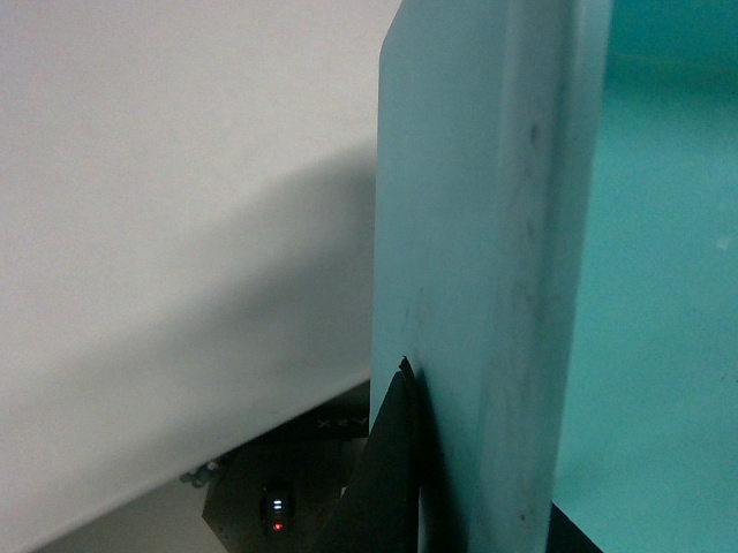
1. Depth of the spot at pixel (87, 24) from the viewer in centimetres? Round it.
23 cm
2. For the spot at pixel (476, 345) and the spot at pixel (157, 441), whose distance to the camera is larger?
The spot at pixel (157, 441)
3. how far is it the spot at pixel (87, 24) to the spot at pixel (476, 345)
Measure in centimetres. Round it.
27 cm
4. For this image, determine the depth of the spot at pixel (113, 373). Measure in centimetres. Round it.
25 cm
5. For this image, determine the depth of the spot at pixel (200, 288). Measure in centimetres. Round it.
25 cm
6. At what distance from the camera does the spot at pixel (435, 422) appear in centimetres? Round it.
8 cm
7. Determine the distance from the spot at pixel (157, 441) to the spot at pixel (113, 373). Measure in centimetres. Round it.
4 cm
